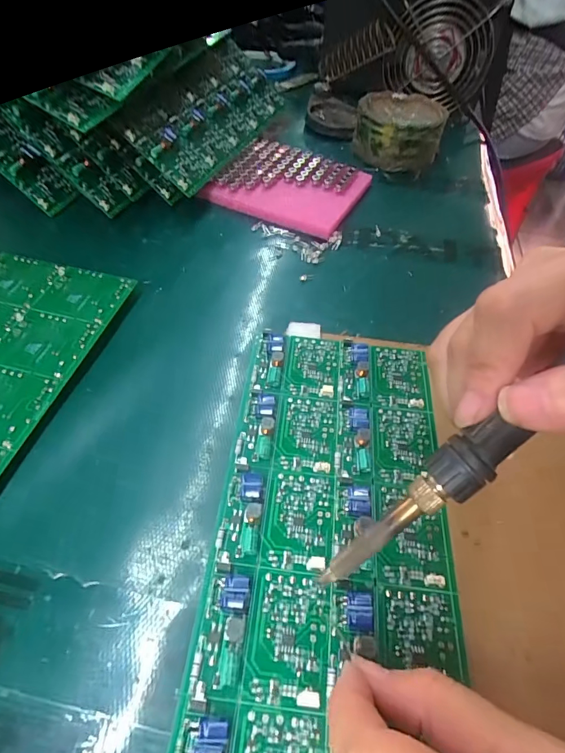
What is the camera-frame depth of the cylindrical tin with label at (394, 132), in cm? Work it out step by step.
Opposite edges: (353, 133), (443, 133)
Physical size across the line of sight ≈ 9.3 cm
Size in pixels = 443 − 353 = 90 px
Focal length ≈ 400 px
Distance from the camera = focal length × physical size ÷ size in pixels = 400 × 9.3 ÷ 90 = 41.3 cm
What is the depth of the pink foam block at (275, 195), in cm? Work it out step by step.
Opposite edges: (199, 195), (372, 177)
Physical size across the line of sight ≈ 15.9 cm
Size in pixels = √((372 − 199)² + (195 − 177)²) = 174 px
Distance from the camera = focal length × physical size ÷ size in pixels = 400 × 15.9 ÷ 174 = 36.6 cm
